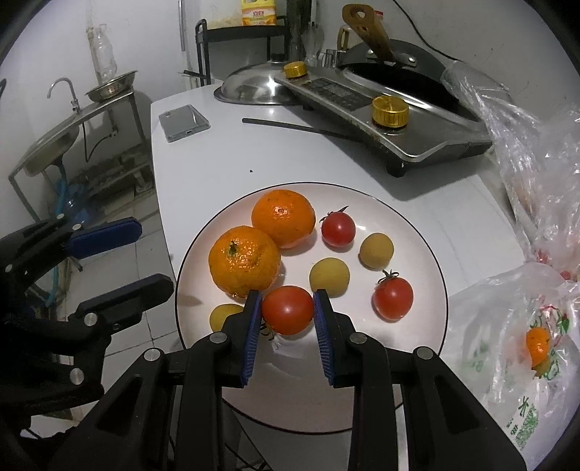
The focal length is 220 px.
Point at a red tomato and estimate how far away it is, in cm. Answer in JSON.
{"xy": [287, 310], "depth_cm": 11.0}
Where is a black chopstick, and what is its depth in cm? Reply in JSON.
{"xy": [301, 127], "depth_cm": 31.8}
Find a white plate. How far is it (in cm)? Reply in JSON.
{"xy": [428, 254], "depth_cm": 14.1}
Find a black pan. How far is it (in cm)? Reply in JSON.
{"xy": [417, 83], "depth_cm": 25.4}
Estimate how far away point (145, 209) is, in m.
1.219
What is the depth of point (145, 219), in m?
1.166
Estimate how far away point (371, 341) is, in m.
0.075
